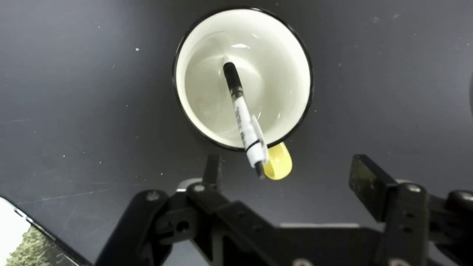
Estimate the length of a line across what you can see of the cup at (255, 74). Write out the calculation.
Actual size ~ 9.3 cm
Endpoints: (213, 142), (287, 24)
Size in the image = sqrt((287 - 213)**2 + (142 - 24)**2) = 139 px
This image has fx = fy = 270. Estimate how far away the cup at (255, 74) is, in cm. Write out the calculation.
Depth = focal length * actual size / size in the image = 270 * 9.3 / 139 = 18.1 cm
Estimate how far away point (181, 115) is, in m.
0.252
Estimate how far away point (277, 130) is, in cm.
18.5
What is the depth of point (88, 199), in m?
0.234
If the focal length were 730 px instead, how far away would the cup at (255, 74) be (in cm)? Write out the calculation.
Depth = focal length * actual size / size in the image = 730 * 9.3 / 139 = 48.8 cm
